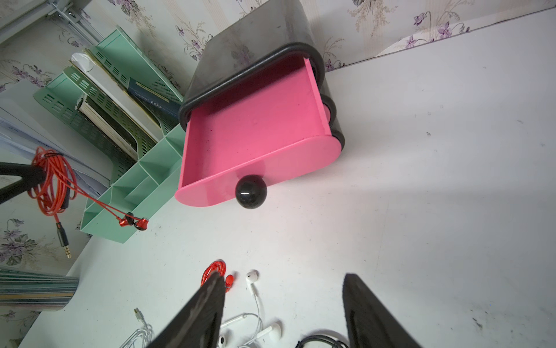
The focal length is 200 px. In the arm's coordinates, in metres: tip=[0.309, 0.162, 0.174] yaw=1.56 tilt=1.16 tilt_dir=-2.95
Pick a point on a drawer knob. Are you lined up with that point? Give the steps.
Drawer knob: pixel (250, 191)
Spot straight below the gripper: (346, 311)
Gap right in the image: about -0.045 m
Gap up in the image: about 0.080 m
Image right, in the arm's axes = (cos(yaw), sin(yaw)) = (cos(1.56), sin(1.56)) = (0.011, 1.000)
Image up, in the arm's axes = (-sin(yaw), cos(yaw)) = (-1.000, 0.011)
Move = gap right * image right + gap up * image up = -0.045 * (0.011, 1.000) + 0.080 * (-1.000, 0.011) = (-0.080, -0.044) m
Target = tip + move = (0.309, 0.162) + (-0.080, -0.044) = (0.229, 0.118) m
Length of the move = sqrt((-0.080)^2 + (-0.044)^2) = 0.091 m
Lined up (within 0.02 m)? 0.091 >= 0.02, so no
